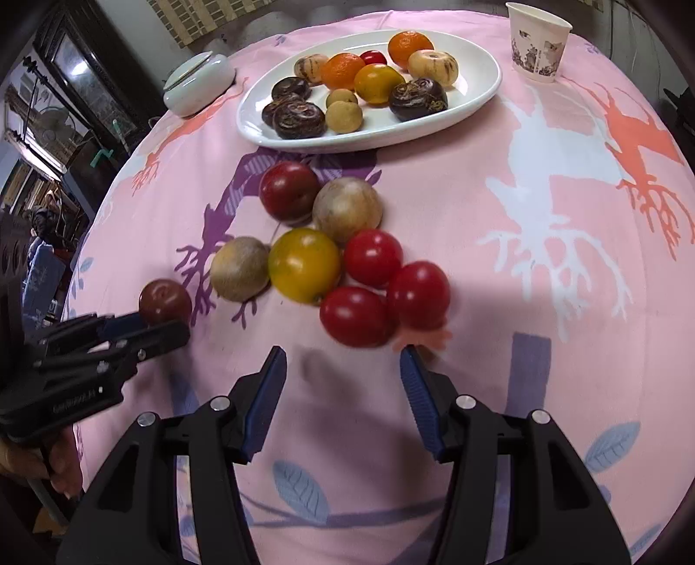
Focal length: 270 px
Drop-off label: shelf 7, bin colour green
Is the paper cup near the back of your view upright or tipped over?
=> The paper cup is standing upright.
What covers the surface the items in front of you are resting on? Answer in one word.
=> Tablecloth
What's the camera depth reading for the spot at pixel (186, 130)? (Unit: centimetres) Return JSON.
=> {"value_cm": 31.9}
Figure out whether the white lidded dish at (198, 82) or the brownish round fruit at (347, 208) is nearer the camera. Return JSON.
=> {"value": "brownish round fruit"}
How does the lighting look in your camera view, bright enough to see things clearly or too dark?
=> Bright enough to see clearly
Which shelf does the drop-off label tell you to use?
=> The label says to use shelf 7.
